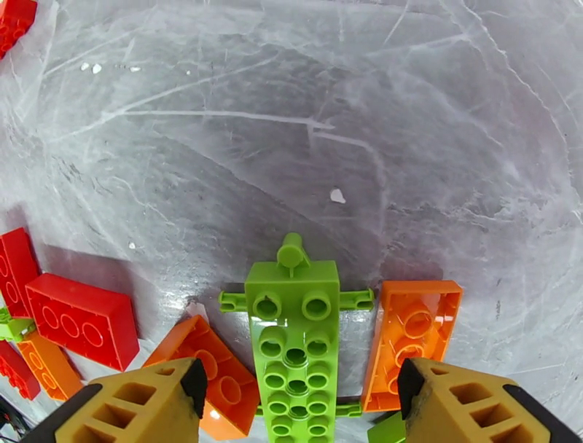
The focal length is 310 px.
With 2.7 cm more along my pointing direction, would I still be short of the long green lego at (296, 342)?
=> No
